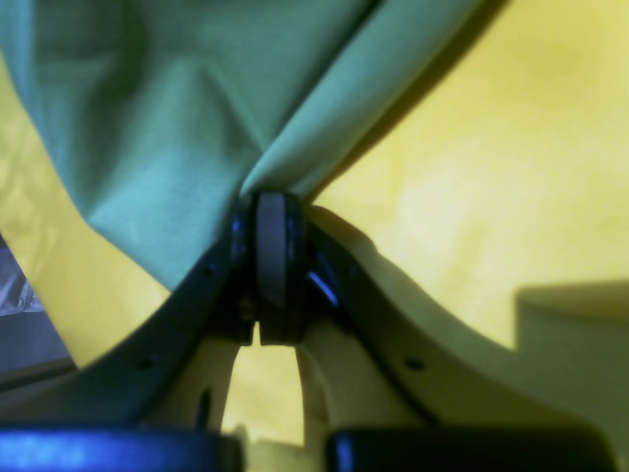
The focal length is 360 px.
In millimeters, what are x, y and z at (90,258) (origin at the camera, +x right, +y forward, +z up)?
(-124, 187, -13)

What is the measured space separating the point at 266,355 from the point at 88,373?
9.1 centimetres

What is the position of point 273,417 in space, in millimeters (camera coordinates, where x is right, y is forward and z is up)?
(-16, 135, -69)

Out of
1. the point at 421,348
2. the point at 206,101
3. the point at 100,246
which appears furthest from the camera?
the point at 100,246

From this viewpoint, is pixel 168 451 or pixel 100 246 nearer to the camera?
pixel 168 451

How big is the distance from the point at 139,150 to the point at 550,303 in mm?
151

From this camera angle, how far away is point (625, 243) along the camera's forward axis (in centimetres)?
9.6

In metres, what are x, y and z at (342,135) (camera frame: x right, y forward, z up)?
(0.008, 0.111, 0.031)

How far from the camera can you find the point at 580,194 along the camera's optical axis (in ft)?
0.330

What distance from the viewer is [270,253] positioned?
0.092 meters

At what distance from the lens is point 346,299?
0.077 metres

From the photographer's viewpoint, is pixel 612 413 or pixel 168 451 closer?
pixel 168 451

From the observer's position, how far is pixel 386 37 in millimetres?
102

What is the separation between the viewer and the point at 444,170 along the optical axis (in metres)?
0.114

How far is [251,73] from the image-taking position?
0.126 metres

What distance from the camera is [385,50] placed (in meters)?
0.102

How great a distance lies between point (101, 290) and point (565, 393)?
197 mm

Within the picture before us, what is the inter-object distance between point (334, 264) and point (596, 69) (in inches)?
3.35

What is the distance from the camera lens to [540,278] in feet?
0.339

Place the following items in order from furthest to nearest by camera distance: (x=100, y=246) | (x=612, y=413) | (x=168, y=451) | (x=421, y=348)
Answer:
(x=100, y=246)
(x=612, y=413)
(x=421, y=348)
(x=168, y=451)

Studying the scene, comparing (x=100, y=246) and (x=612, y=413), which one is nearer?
(x=612, y=413)

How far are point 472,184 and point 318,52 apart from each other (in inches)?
2.48

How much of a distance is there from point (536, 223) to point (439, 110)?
0.141 ft
